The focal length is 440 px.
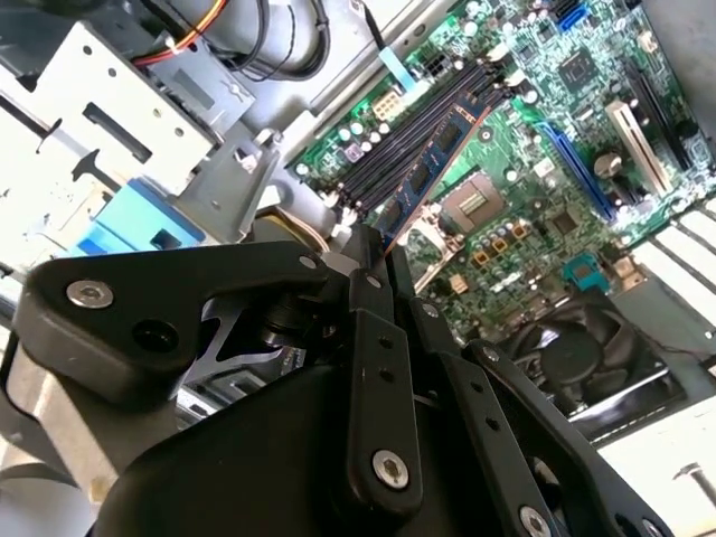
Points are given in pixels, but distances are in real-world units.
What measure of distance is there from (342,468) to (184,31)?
26.6 centimetres

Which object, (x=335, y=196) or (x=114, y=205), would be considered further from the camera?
(x=335, y=196)

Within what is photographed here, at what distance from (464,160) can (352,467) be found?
0.307 meters

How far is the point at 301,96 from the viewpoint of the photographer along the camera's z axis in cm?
32.3

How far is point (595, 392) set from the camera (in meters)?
0.283

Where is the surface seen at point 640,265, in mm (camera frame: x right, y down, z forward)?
(233, -2, 360)

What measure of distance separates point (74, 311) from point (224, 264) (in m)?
0.031

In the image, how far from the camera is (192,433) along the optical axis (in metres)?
0.063

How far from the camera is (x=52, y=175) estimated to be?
0.187m

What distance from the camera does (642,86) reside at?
0.305 m

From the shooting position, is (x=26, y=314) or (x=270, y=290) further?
(x=270, y=290)

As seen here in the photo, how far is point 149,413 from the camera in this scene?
6.9cm

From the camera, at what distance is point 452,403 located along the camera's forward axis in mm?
85

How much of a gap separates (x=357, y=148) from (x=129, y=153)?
0.172 metres

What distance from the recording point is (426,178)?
5.81 inches

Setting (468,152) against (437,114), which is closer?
(437,114)

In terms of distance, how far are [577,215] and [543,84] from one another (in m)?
0.113

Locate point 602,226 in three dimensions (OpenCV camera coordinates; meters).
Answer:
(0.205, -0.034, 0.366)

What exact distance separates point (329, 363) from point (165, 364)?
0.040 m

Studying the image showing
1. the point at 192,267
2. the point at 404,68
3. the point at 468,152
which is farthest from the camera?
the point at 468,152

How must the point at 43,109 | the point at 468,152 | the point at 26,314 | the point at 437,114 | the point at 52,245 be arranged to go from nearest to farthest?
1. the point at 26,314
2. the point at 43,109
3. the point at 52,245
4. the point at 437,114
5. the point at 468,152

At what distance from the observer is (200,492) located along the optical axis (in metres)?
0.055

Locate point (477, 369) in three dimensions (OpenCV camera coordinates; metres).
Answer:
(0.027, 0.023, 0.098)
